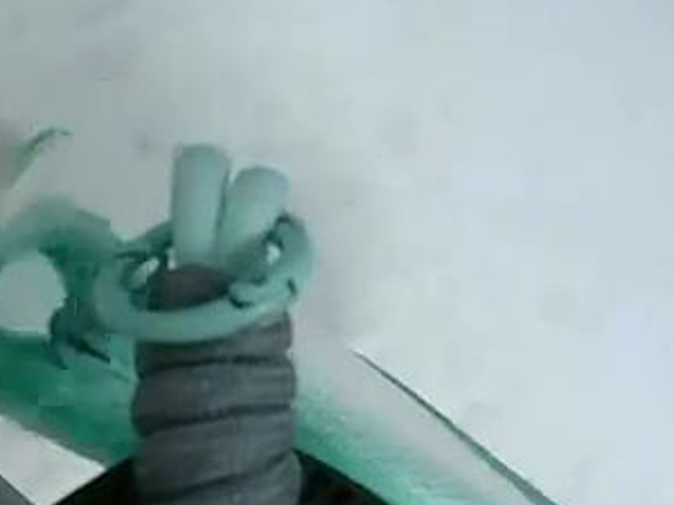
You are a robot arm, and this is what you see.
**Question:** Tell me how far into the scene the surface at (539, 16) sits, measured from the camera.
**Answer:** about 427 mm

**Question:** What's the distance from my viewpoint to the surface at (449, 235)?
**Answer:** about 386 mm

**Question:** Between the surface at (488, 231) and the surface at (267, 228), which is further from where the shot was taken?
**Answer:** the surface at (488, 231)

